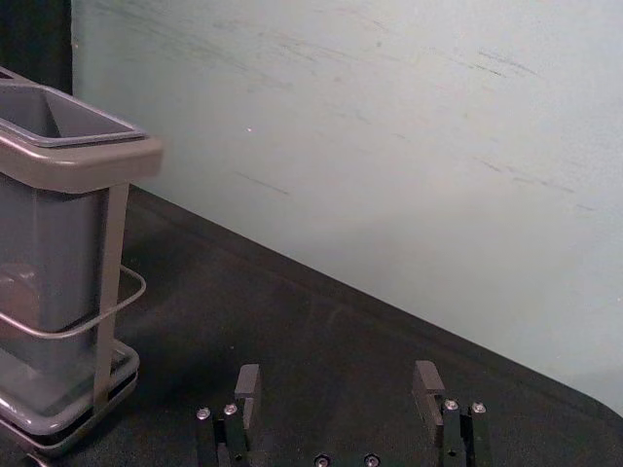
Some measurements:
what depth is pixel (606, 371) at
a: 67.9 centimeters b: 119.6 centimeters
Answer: a
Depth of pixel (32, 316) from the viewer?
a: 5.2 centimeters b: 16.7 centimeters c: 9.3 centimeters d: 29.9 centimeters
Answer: b
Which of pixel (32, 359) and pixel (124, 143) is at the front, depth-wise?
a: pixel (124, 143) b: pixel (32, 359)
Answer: a
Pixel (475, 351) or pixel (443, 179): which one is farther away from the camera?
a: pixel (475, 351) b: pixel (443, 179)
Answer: b
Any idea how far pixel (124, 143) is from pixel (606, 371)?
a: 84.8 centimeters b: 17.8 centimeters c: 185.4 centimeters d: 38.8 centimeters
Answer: a
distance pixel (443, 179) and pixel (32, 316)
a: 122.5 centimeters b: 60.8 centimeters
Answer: b
